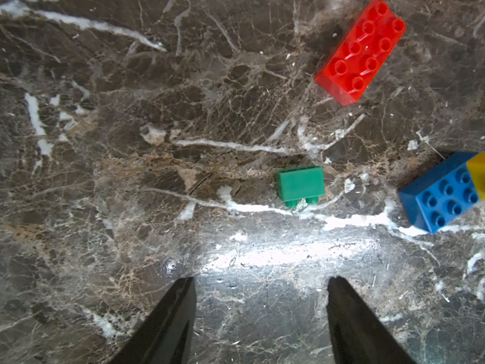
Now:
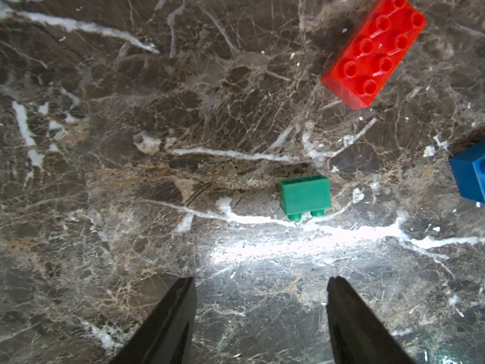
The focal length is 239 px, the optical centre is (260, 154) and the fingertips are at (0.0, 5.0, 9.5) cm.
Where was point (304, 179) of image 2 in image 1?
[299, 169]
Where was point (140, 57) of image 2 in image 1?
[148, 54]
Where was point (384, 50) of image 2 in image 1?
[370, 52]
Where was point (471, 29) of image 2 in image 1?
[445, 36]
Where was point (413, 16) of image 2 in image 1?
[395, 22]
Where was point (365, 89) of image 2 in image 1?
[354, 85]
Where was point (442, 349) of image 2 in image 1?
[430, 334]
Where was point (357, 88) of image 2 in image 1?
[346, 84]
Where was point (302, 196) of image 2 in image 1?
[297, 185]
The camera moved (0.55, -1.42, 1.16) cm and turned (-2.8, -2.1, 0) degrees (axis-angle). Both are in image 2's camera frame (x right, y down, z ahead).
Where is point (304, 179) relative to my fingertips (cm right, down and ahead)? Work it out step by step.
Same point in image 1: (299, 169)
Lens distortion: small
Corrected for the turn = (299, 169) rotated by (2.8, 2.1, 0) degrees = (308, 157)
Shift in y = 157 - 179 = -22 px
Pixels from centre = 157 - 154 = 3 px
Depth = (focal length × move down - pixels from centre × move ahead) / shift = (239 × (-1.42) - 3 × 1.16) / (-22) = (-339.38 - 3.48) / (-22) = -342.86 / (-22) = 15.6 cm
Right of the camera = (x - centre x) × depth / focal length = (304 - 260) × 15.6 / 239 = 2.9 cm
Down from the camera = (y - centre y) × depth / focal length = (179 - 154) × 15.6 / 239 = 1.6 cm
Offset = (right, down, depth) - fingertips = (2.9, 1.6, 15.6) - (0.0, 5.0, 9.5) = (2.9, -3.4, 6.1) cm
Between the fingers? no
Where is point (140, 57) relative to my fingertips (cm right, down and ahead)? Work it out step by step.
Same point in image 1: (148, 54)
Lens distortion: small
Corrected for the turn = (148, 54) rotated by (2.8, 2.1, 0) degrees = (156, 42)
Shift in x = 156 - 140 = 16 px
Pixels from centre = 156 - 260 = -104 px
Depth = (focal length × move right - pixels from centre × move ahead) / shift = (239 × 0.55 - (-104) × 1.16) / 16 = (131.45 - (-120.64)) / 16 = 252.09 / 16 = 15.8 cm
Right of the camera ≈ -8.0 cm
Down from the camera ≈ -6.0 cm
Offset = (right, down, depth) - fingertips = (-8.0, -6.0, 15.8) - (0.0, 5.0, 9.5) = (-8.0, -11.0, 6.3) cm
Between the fingers? no
